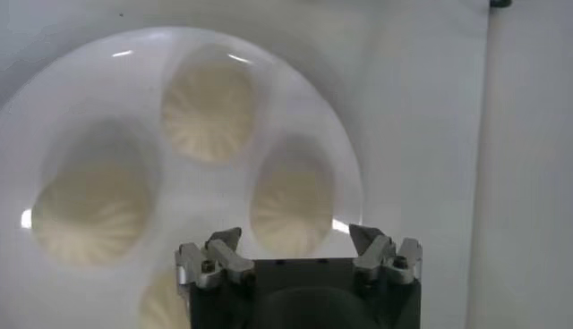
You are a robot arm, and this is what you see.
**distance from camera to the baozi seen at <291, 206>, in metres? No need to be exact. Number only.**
0.29

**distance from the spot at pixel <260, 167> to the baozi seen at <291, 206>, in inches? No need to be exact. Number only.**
2

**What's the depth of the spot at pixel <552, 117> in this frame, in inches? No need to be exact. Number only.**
14

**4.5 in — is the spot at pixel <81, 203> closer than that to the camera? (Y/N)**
N

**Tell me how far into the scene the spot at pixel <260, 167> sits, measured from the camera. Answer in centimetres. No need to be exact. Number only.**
28

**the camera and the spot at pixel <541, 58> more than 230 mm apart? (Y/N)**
Y

